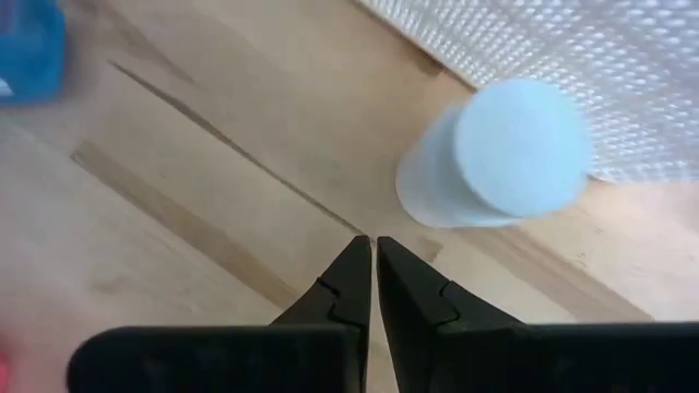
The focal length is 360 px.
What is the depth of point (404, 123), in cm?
16.0
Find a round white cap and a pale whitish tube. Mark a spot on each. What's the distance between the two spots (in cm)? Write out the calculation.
Round white cap: pixel (522, 143), depth: about 8.8 cm
Pale whitish tube: pixel (494, 169), depth: about 8.7 cm
Offset in the image plane: about 1.0 cm
Depth offset = 8.8 - 8.7 = 0.1 cm
Straight-line distance = sqrt(offset in the image plane^2 + depth offset^2) = sqrt(1.0^2 + 0.1^2) = 1.0 cm
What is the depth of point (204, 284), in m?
0.149
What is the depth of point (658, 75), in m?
0.095
